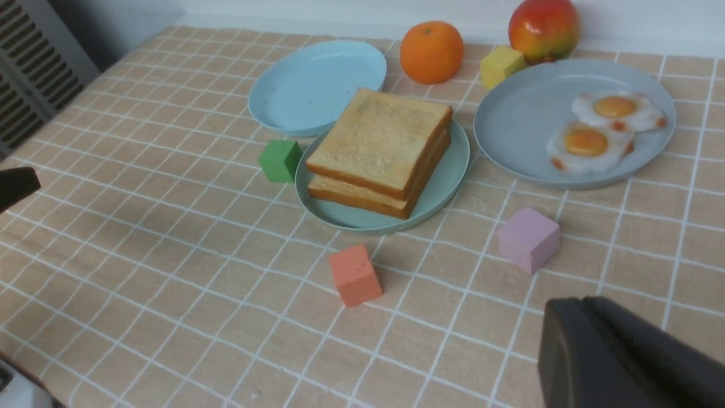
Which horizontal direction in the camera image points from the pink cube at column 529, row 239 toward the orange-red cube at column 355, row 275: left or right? left
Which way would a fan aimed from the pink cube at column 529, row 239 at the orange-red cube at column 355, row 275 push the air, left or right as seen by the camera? left
